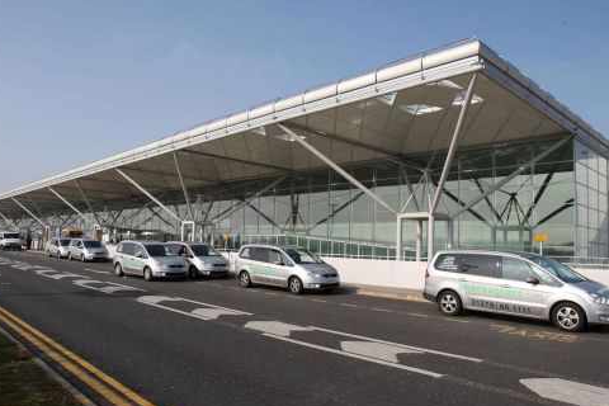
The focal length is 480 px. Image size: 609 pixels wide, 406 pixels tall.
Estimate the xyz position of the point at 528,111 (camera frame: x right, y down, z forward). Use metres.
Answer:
(10.41, -4.27, 22.10)

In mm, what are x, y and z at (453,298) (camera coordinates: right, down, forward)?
(3759, 2414, 11865)

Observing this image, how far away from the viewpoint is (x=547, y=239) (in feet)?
81.6

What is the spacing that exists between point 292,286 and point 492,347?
9112mm

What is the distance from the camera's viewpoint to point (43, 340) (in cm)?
792

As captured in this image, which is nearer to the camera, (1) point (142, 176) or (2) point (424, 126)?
(2) point (424, 126)

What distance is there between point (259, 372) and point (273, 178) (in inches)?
1358

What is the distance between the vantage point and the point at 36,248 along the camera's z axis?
63.8 m

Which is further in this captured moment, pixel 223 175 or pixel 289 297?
pixel 223 175

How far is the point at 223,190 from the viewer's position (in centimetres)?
4609

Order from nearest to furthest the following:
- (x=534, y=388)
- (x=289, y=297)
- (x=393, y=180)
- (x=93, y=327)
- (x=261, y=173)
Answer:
(x=534, y=388), (x=93, y=327), (x=289, y=297), (x=393, y=180), (x=261, y=173)

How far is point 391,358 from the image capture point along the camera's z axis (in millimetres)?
7113

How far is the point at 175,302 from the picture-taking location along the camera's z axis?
13071 millimetres

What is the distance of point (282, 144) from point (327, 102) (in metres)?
10.0

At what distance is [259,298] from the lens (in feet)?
47.7

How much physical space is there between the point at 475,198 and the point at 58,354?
23.5 metres

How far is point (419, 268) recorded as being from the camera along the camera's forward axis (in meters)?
18.0

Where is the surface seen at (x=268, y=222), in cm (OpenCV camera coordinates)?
(-311, 170, 4109)

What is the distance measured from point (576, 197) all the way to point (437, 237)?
7.66 metres

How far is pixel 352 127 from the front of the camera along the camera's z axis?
1016 inches

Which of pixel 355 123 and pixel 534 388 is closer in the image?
pixel 534 388

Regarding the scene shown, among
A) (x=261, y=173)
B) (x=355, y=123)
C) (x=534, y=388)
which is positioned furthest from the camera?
(x=261, y=173)

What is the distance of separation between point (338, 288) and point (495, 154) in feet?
48.1
